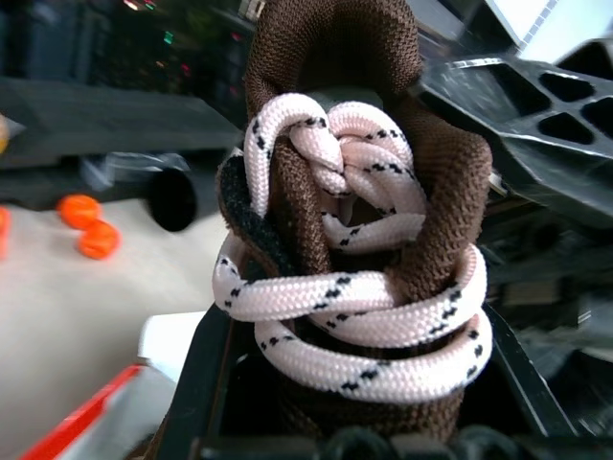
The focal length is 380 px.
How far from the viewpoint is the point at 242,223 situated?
6.1cm

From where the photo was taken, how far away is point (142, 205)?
1.674ft

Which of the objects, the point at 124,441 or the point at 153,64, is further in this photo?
the point at 153,64

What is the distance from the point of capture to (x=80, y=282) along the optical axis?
1.221 ft

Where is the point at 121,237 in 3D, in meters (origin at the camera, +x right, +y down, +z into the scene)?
(-0.220, 0.008, 0.446)

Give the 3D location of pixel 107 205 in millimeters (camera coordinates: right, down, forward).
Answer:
(-253, -31, 477)

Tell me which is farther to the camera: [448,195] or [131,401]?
[131,401]

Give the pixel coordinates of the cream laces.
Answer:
(354, 288)

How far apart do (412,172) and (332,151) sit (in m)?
0.014

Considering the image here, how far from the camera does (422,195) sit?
6.2 centimetres

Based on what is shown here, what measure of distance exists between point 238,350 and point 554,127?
0.226 ft

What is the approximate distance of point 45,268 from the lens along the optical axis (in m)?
0.365

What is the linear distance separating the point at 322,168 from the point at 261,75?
0.080ft

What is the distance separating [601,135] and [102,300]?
401 mm

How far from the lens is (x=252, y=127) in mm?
61

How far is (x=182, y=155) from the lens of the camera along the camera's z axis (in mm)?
481

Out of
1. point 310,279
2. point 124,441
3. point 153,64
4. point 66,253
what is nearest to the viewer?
point 310,279

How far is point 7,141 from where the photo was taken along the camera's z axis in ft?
1.145
